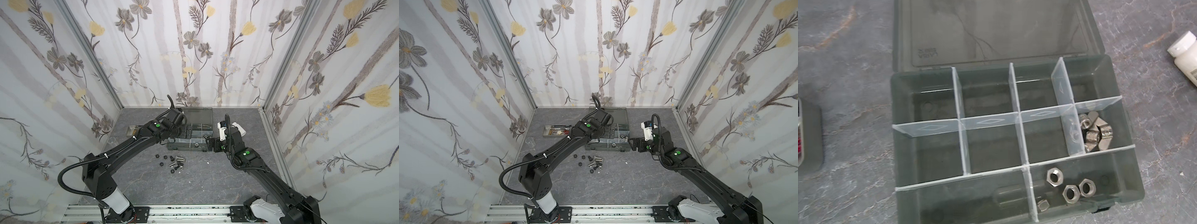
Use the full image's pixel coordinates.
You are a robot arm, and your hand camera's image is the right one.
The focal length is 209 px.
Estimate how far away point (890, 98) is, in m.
0.292
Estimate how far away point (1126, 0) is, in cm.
39.0
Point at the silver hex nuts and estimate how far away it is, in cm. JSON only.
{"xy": [1070, 189], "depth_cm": 29.9}
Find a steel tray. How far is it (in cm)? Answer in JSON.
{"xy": [811, 145], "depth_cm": 24.9}
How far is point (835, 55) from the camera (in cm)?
29.2
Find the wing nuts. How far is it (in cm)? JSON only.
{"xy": [1094, 133], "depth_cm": 30.6}
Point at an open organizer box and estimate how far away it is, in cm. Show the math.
Position in the image: (950, 209)
Edge pixels: (892, 106), (1119, 90)
Size in the image = sqrt((1119 - 892)^2 + (106 - 90)^2) = 228 px
Real size: about 29.8 cm
Distance from the camera = focal length * real size / size in the image = 209 * 29.8 / 228 = 27.3 cm
